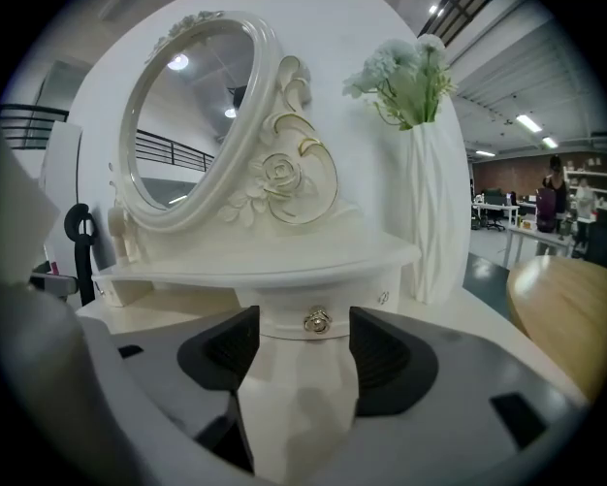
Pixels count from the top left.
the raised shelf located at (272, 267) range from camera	12cm
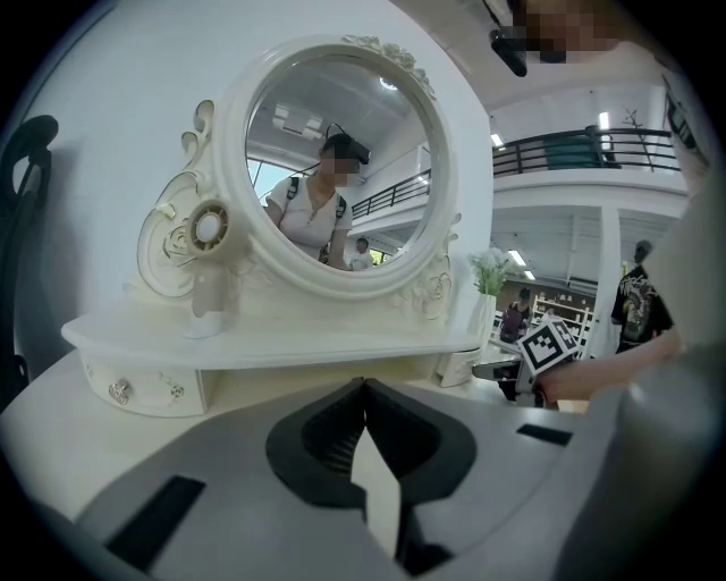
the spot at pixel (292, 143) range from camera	311cm
